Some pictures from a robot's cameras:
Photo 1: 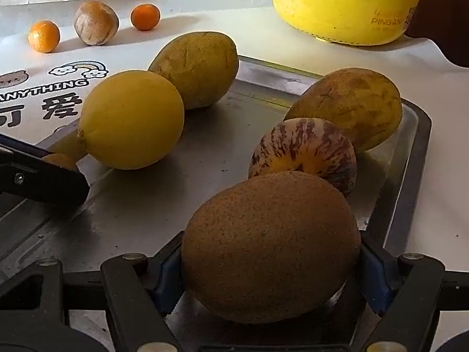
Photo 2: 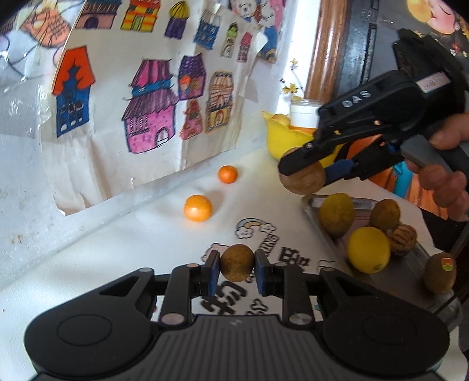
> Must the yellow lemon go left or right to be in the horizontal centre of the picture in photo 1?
Right.
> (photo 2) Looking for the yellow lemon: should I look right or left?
Right.
